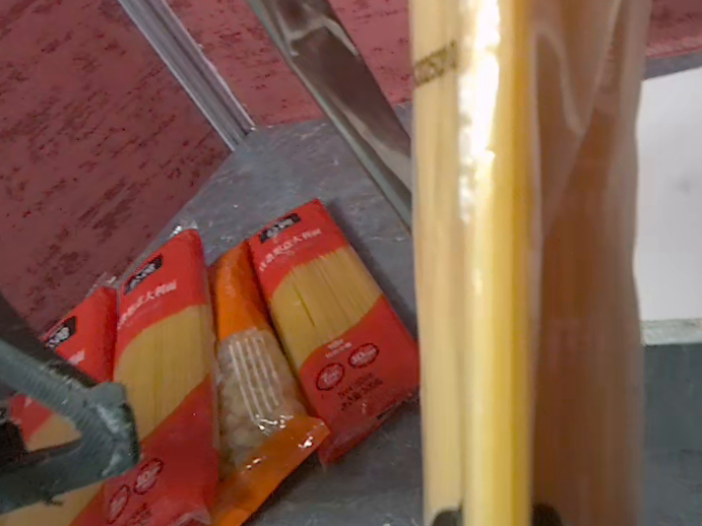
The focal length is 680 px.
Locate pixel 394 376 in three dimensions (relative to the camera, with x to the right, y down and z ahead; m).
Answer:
(0.032, 0.065, 0.454)

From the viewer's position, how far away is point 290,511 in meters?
0.46

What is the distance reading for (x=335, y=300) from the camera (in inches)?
21.24

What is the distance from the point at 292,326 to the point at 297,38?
0.935 feet

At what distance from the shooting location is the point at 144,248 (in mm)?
961

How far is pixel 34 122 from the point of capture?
86.9cm

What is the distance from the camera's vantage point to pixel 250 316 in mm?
561

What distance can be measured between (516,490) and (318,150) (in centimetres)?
76.3

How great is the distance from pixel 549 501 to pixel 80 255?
89.4 centimetres

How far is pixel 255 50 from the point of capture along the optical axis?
36.31 inches

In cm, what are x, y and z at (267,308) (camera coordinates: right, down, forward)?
(-6.1, 3.0, 58.8)

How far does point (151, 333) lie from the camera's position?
56.6 centimetres

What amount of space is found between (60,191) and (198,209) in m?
0.16

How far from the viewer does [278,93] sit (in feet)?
3.16

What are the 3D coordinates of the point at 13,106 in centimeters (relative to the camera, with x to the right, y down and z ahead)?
(-37.3, -17.5, 85.7)

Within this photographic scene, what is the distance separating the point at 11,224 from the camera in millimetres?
863
